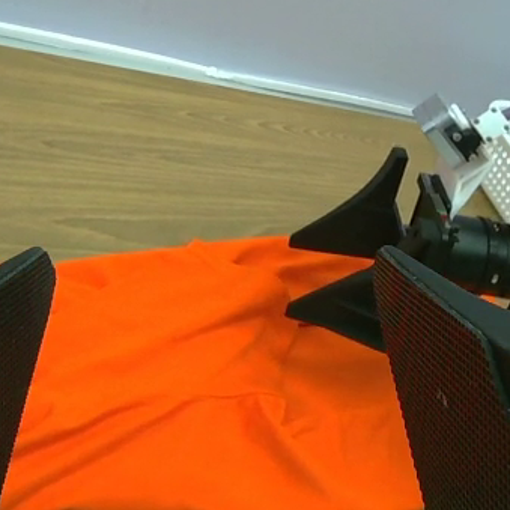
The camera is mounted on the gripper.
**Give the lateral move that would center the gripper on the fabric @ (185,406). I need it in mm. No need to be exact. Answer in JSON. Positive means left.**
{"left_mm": 27}

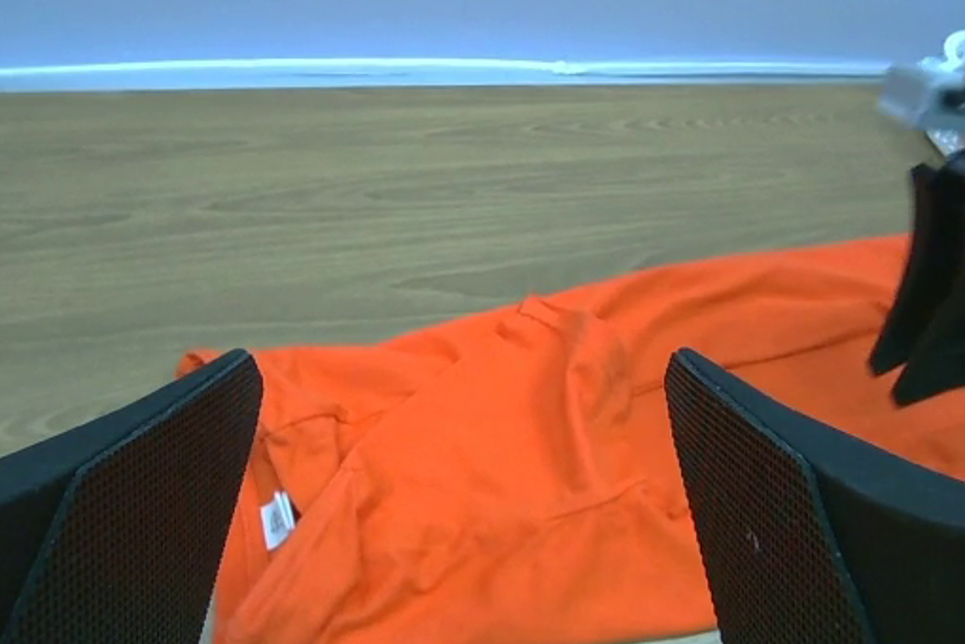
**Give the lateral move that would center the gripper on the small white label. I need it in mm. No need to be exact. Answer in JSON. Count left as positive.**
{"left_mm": 110}

